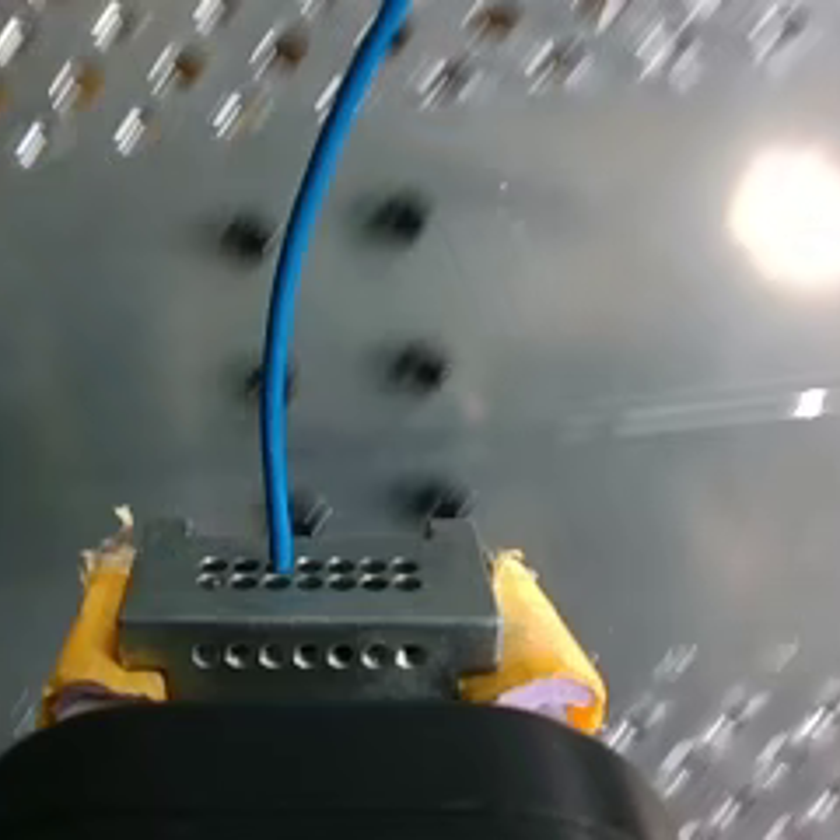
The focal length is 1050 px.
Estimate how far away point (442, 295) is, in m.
0.207
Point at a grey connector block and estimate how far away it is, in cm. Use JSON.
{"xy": [362, 628], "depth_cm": 11.3}
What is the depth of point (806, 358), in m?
0.204
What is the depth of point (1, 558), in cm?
22.8
